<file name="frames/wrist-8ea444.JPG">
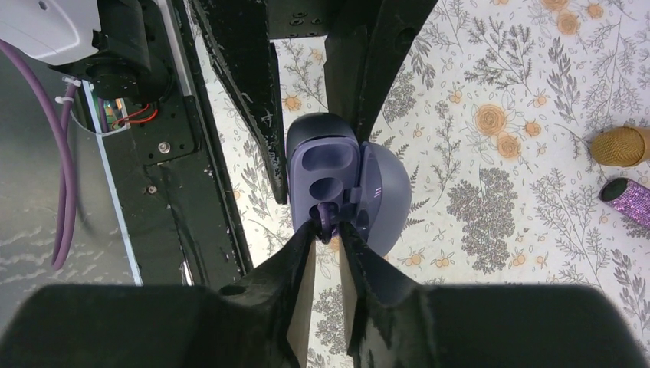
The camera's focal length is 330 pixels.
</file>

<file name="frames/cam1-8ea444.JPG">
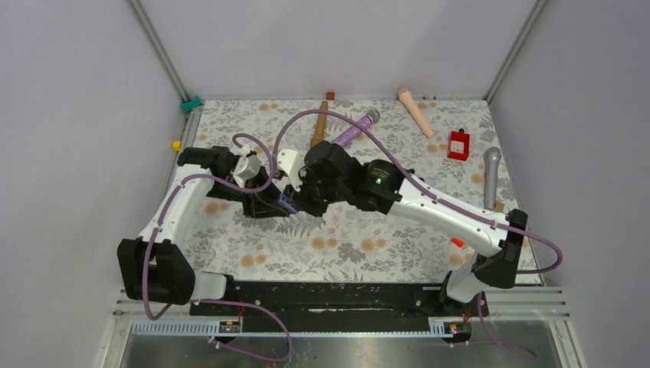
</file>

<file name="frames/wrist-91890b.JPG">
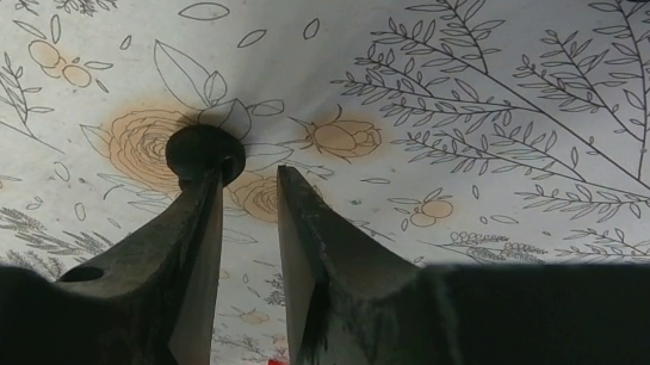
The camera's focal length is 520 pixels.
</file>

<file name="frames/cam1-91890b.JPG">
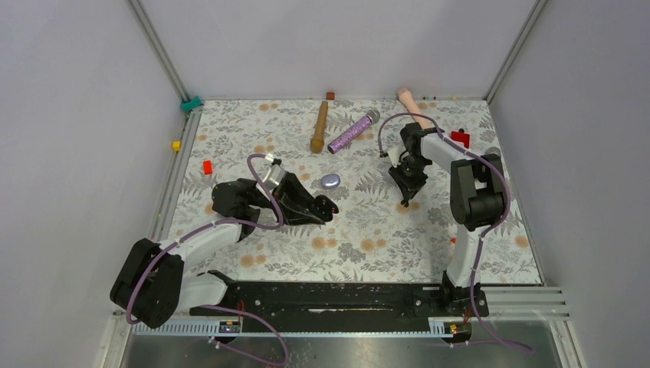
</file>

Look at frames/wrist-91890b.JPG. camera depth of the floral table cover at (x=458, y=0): 4 in.
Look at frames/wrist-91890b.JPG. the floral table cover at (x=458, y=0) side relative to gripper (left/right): Right.
